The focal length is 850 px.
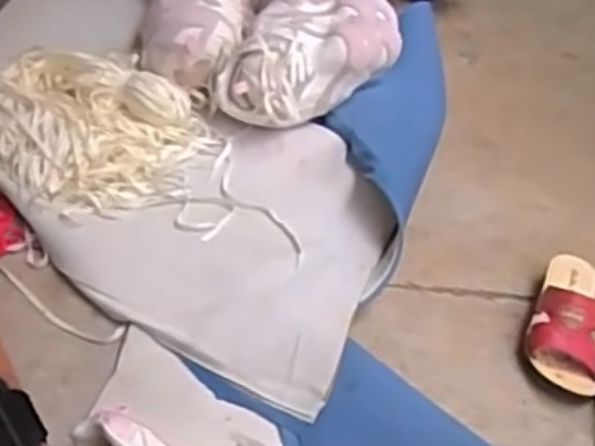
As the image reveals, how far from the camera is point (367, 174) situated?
1.155m

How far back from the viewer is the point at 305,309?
99.8 cm

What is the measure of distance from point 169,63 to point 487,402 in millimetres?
638

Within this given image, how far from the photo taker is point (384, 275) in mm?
1064

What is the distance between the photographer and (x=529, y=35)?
162.7 cm

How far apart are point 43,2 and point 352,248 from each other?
741 millimetres

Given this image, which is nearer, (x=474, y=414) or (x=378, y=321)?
(x=474, y=414)

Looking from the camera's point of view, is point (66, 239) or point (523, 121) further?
point (523, 121)

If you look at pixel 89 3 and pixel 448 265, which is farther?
pixel 89 3

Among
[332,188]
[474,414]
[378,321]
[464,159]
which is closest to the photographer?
[474,414]

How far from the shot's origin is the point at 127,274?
103.0 cm

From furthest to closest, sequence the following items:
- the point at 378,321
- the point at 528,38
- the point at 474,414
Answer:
the point at 528,38 > the point at 378,321 > the point at 474,414

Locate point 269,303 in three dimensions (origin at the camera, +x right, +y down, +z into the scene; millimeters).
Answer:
(-33, 96, 1011)

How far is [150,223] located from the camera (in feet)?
3.618

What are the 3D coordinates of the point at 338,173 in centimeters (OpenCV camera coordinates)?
(5.6, -6.8, 119.0)

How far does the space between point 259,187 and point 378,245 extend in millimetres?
195

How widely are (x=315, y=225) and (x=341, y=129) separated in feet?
0.667

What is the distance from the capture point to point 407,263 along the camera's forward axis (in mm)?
1148

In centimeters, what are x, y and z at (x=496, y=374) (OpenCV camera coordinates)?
(23.2, 17.9, 101.8)

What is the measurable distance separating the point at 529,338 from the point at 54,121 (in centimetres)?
68.1

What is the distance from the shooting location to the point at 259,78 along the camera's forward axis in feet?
4.010

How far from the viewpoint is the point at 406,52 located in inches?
55.57

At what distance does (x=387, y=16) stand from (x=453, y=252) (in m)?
0.396
